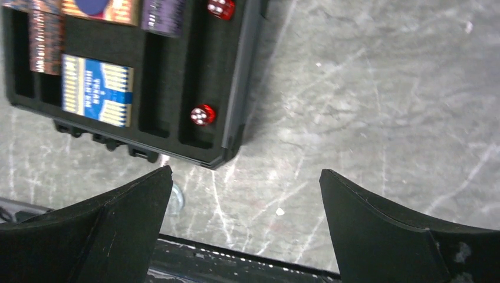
Query: from the fingertips, is the black case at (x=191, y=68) under 30 centimeters away
Result: Yes.
